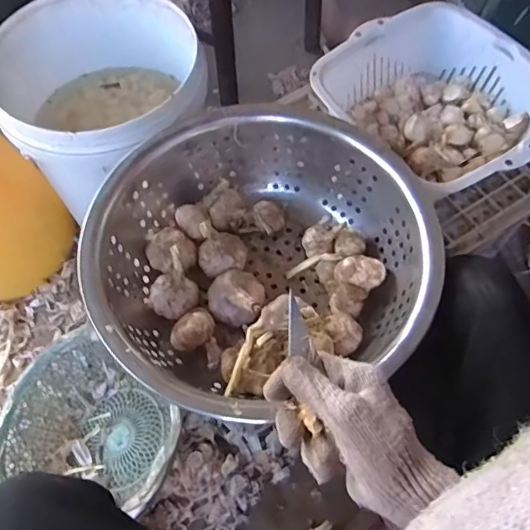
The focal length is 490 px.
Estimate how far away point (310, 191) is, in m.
0.489
